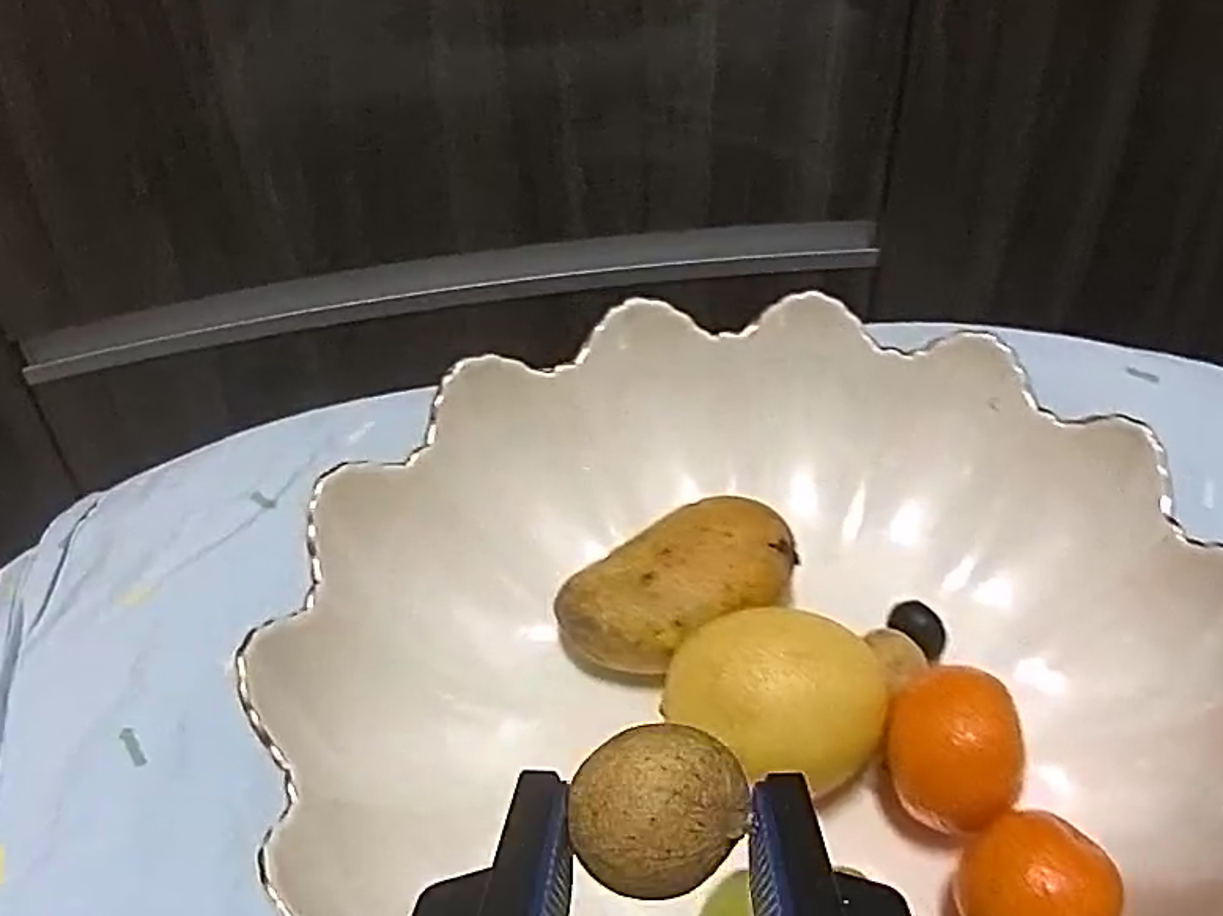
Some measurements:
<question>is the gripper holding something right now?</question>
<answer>yes, something round and brown</answer>
<question>Need depth of the scalloped white bowl at x=1091, y=564 from the camera. Give it in cm. Tell me briefly.</question>
<answer>It's about 29.4 centimeters away.</answer>
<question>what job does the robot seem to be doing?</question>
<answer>picking up or placing fruit</answer>
<question>Distance from camera: which is greater, the thing at x=137, y=746 or the small round brown fruit at x=657, y=808? Tell me briefly.</question>
<answer>The thing at x=137, y=746 lies farther out.</answer>
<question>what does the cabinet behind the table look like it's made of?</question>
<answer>it looks like dark wood or a wood-effect panel.</answer>
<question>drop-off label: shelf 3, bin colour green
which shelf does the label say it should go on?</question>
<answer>shelf 3</answer>
<question>Determine the physical width of the small round brown fruit at x=657, y=808. Give it in cm. Tell me briefly.</question>
<answer>Around 2.2 centimeters, I'd say.</answer>
